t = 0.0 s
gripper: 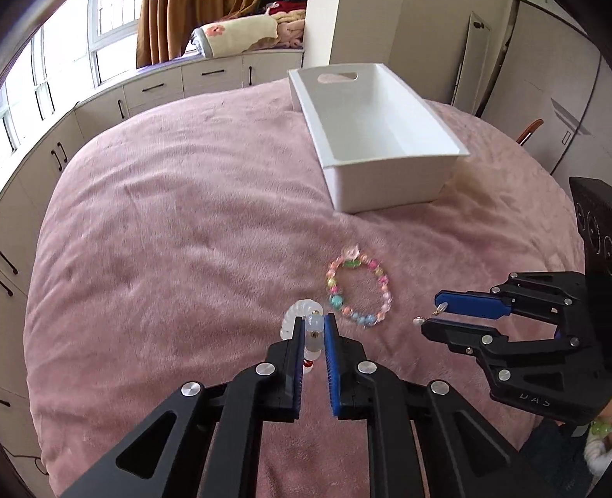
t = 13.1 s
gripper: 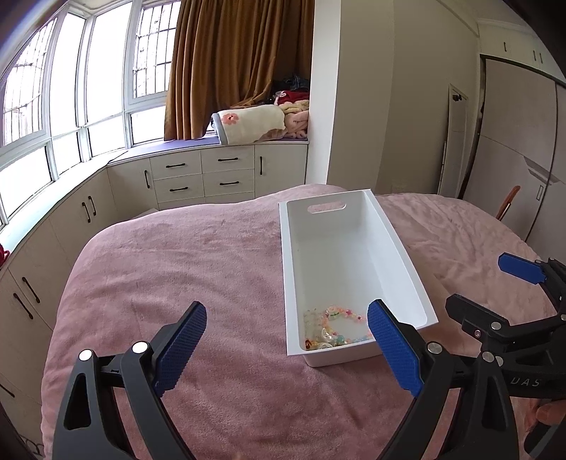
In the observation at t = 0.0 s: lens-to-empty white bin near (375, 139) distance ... 37.9cm.
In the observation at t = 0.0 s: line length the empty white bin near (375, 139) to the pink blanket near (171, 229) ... 35.2cm.
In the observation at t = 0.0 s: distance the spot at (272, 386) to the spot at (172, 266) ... 20.1cm.
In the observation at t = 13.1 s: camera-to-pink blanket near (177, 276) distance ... 37.0cm.
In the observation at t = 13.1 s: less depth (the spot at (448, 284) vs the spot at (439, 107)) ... The spot at (448, 284).
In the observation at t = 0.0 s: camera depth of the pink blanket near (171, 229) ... 24.9cm.
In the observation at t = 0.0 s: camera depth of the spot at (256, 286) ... 22.2cm.
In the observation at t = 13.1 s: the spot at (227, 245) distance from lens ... 44.7cm.
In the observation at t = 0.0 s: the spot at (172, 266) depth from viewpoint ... 22.3cm.
